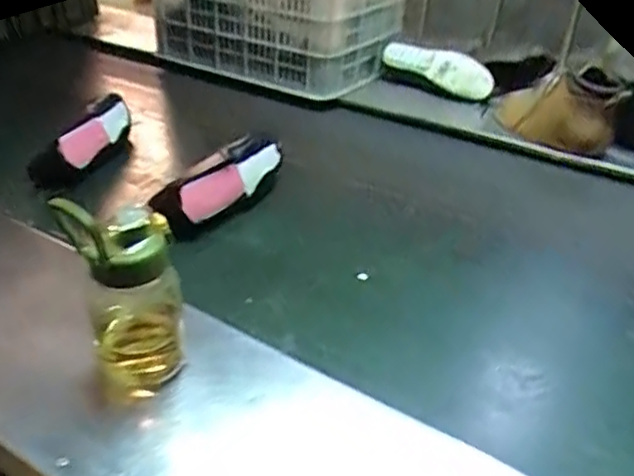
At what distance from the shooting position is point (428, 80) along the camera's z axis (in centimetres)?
140.6

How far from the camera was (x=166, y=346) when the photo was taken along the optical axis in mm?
641

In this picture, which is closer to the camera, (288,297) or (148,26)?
(288,297)

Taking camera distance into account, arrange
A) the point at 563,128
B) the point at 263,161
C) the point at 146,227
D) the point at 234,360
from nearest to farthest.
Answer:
1. the point at 146,227
2. the point at 234,360
3. the point at 263,161
4. the point at 563,128

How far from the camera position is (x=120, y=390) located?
0.63m

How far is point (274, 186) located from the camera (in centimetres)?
102.0

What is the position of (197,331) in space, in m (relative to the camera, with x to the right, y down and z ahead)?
(-0.126, 0.098, 0.672)

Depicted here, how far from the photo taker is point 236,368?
65.0 centimetres

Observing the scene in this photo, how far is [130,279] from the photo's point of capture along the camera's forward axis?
0.57m

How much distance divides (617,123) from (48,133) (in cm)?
103.4

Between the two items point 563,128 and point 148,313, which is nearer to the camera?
point 148,313

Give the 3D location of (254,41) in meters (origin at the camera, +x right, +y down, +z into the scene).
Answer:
(-0.147, -0.460, 1.503)

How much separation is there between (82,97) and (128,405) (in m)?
0.67

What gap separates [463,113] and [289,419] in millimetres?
898

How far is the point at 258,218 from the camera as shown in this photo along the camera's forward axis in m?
0.95

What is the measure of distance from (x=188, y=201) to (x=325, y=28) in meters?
0.57

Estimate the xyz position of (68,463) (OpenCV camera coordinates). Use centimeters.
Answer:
(-21.9, 19.8, 55.4)

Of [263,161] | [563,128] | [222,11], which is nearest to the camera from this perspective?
[263,161]

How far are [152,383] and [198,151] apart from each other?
0.56 meters

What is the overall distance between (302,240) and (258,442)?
1.207 feet

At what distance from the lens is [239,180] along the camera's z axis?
3.141 ft

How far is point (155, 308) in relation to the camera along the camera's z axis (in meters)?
0.63

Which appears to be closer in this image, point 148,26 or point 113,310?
point 113,310
